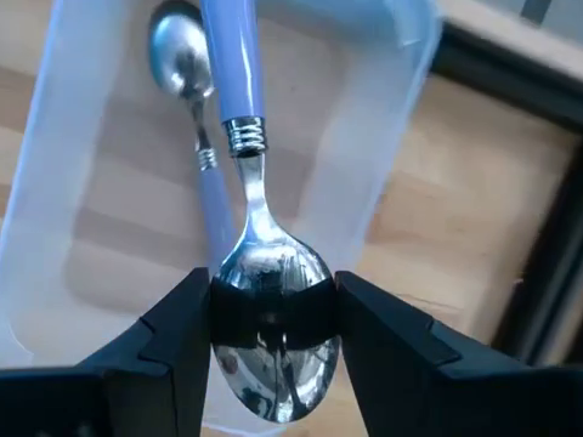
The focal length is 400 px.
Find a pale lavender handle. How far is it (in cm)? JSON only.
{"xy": [236, 61], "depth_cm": 10.3}
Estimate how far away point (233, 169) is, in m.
0.205
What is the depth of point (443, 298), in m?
0.235
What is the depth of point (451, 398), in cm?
5.7
